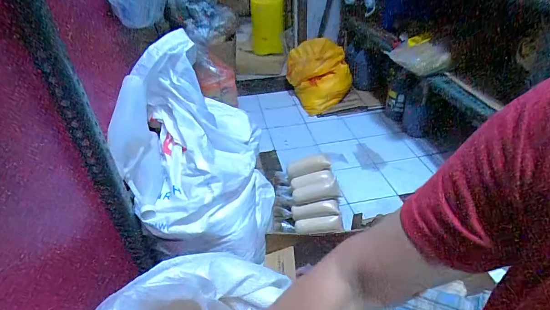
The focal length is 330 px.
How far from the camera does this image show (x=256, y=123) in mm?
1663

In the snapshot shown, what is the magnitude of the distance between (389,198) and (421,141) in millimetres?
410

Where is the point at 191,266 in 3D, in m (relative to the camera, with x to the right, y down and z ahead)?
(-0.106, 0.141, 0.415)

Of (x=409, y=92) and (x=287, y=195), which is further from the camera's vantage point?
(x=409, y=92)

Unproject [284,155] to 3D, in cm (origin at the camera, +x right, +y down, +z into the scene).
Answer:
(4.5, 0.1, 150.9)

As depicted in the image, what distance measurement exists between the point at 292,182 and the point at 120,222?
506mm

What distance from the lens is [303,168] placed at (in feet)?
3.302

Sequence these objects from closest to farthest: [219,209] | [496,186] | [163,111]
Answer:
[496,186]
[219,209]
[163,111]

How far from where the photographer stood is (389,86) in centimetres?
167.1

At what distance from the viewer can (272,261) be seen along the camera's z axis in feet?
2.578

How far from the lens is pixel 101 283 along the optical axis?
2.276 feet

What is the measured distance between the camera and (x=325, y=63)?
5.983 ft

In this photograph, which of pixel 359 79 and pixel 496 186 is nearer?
pixel 496 186

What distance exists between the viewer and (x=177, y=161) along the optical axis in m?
0.748

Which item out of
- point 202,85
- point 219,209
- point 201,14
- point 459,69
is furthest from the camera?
point 201,14

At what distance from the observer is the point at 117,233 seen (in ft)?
2.260

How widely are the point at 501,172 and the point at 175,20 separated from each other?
164.9 centimetres

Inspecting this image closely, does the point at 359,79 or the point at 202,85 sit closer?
the point at 202,85

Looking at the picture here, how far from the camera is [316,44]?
1.778 m

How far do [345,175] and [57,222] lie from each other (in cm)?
108.6

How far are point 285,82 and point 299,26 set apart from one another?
375 millimetres

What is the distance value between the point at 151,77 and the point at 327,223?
0.620 meters

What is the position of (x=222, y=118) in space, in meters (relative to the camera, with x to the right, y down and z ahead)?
(-0.178, -0.123, 1.106)
